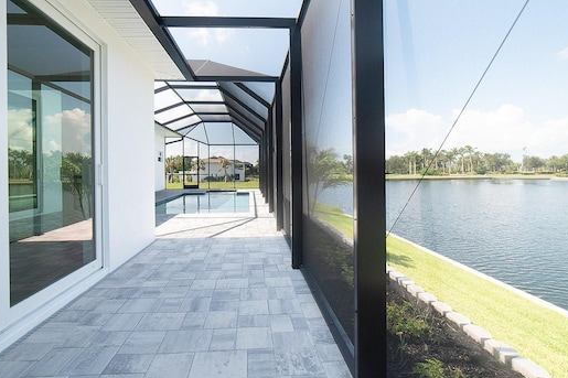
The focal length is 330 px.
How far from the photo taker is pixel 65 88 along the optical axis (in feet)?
10.1

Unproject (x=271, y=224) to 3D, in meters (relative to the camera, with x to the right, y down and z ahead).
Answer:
(-0.28, 0.75, 7.29)

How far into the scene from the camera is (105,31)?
364 cm

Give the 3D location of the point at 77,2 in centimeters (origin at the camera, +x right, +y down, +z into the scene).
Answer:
(-202, -182, 308)

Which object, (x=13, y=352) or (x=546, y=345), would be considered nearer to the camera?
(x=546, y=345)

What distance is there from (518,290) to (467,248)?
8.2 inches

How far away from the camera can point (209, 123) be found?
1531 cm

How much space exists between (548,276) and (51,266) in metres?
3.44

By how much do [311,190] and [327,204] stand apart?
24.4 inches

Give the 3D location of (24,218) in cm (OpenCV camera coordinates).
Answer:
(-207, 24, 258)

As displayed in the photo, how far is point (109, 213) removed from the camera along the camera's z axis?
151 inches

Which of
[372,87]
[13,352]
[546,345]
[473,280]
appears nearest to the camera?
[546,345]

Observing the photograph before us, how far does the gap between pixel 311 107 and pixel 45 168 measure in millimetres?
2502

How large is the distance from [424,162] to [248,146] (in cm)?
1589

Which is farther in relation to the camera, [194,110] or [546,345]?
[194,110]

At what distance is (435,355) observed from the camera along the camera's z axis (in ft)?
4.90

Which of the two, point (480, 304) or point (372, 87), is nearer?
point (480, 304)

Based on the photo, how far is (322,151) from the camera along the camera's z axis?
2893 millimetres

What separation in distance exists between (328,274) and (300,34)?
2.65m

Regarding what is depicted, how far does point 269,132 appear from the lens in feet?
28.0

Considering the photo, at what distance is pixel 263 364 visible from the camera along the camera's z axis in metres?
2.11

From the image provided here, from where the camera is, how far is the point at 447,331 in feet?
4.67

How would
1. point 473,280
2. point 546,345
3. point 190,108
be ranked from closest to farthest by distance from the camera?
point 546,345
point 473,280
point 190,108
